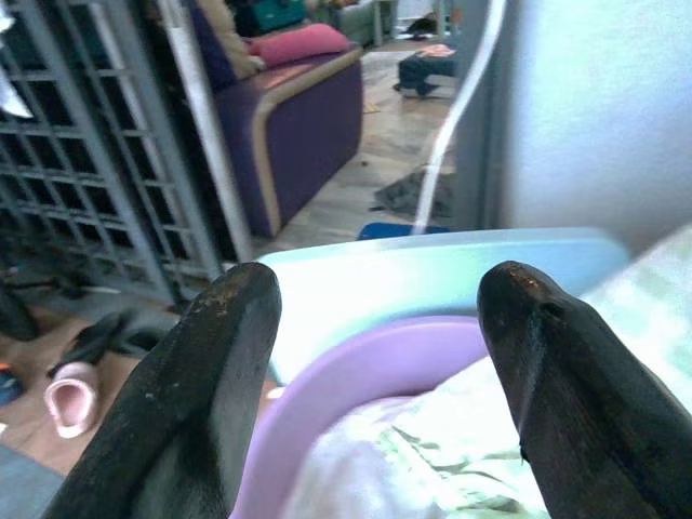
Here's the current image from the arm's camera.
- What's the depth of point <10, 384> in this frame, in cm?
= 106.9
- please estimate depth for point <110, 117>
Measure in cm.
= 97.5
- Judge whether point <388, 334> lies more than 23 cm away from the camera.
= yes
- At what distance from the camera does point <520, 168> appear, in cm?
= 73.1
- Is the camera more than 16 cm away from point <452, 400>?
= yes
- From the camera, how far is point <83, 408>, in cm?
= 100.2
